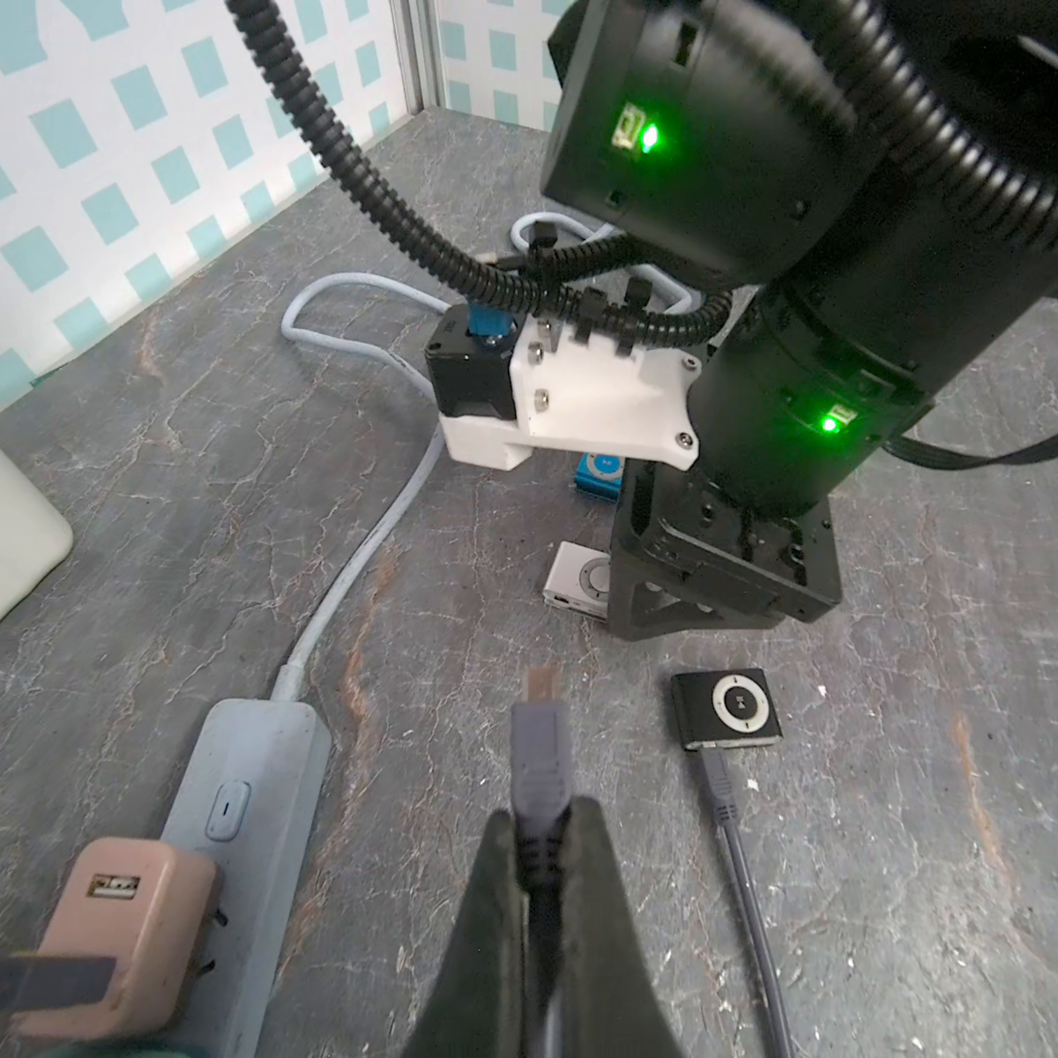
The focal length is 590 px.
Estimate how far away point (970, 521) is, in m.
0.313
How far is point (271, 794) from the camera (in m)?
0.214
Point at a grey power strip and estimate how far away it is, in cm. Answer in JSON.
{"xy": [243, 806], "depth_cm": 21.1}
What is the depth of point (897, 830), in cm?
23.0
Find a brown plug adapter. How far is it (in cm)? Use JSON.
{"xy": [132, 909], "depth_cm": 15.7}
